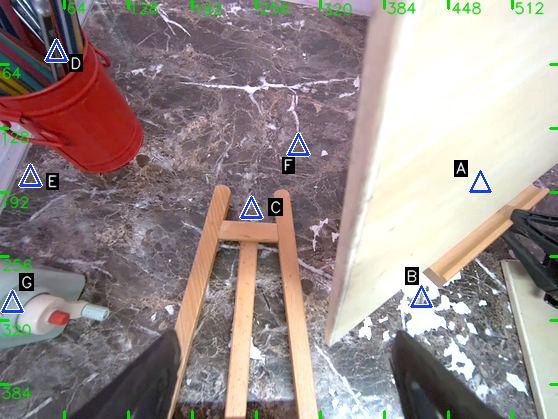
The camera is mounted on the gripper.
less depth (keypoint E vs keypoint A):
keypoint A
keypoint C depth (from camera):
30 centimeters
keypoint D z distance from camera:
17 centimeters
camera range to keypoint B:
28 centimeters
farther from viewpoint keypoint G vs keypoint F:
keypoint F
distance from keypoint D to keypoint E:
18 centimeters
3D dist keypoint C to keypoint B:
23 centimeters
